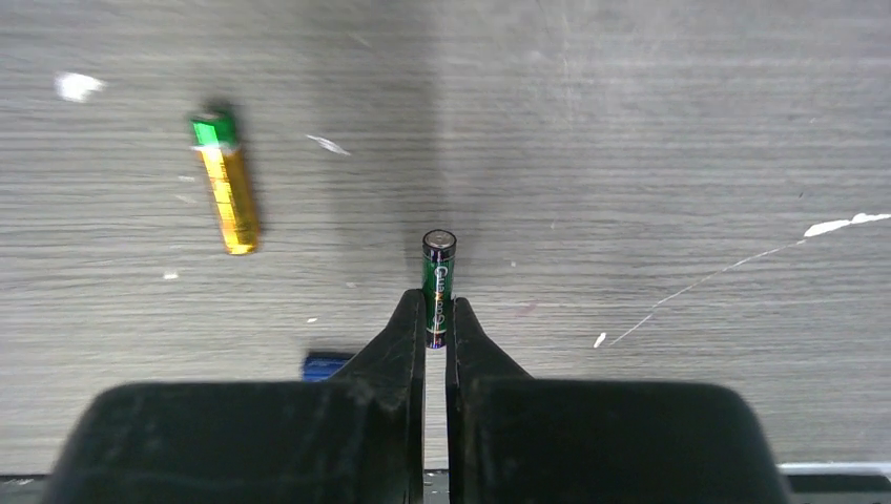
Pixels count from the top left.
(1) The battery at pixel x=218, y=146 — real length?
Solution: 42 mm
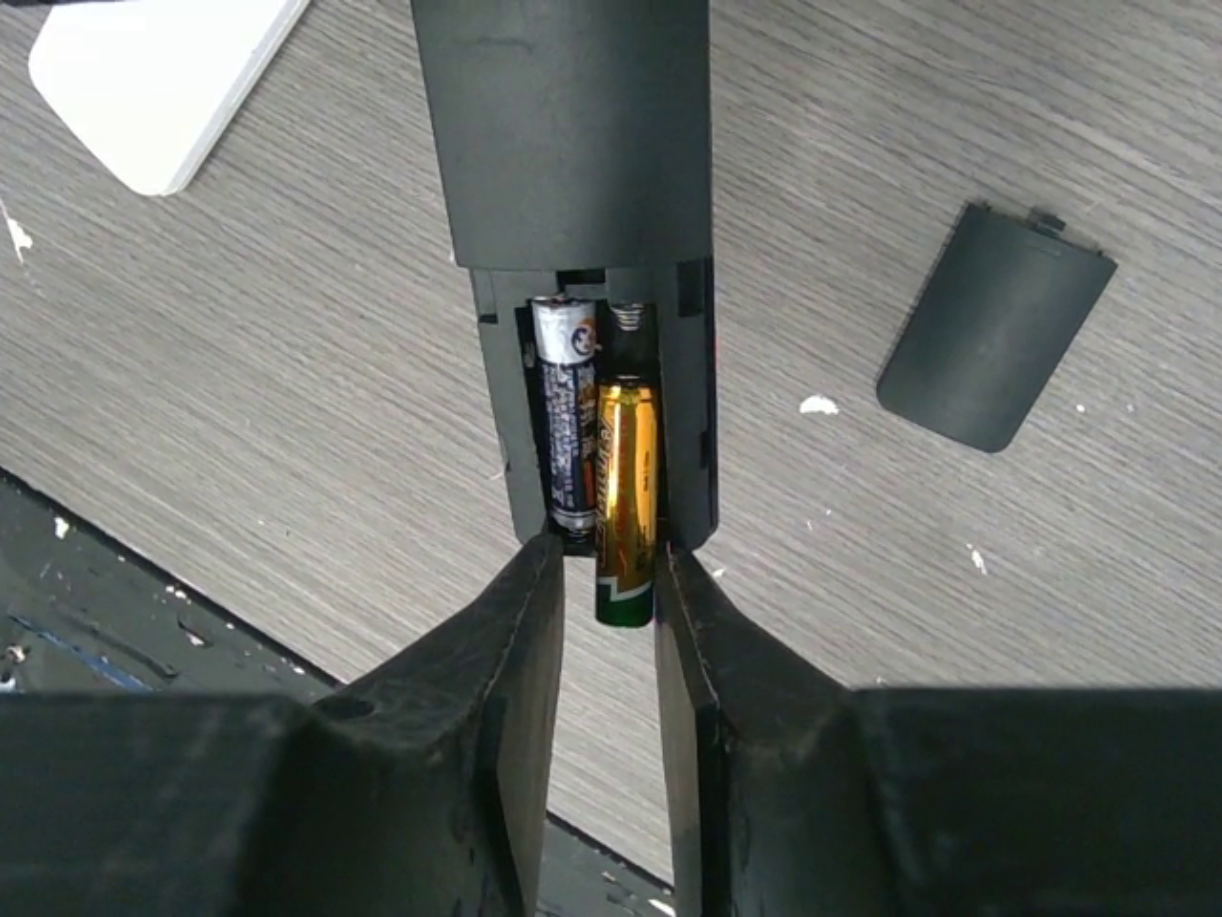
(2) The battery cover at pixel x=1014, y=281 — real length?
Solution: 60 mm
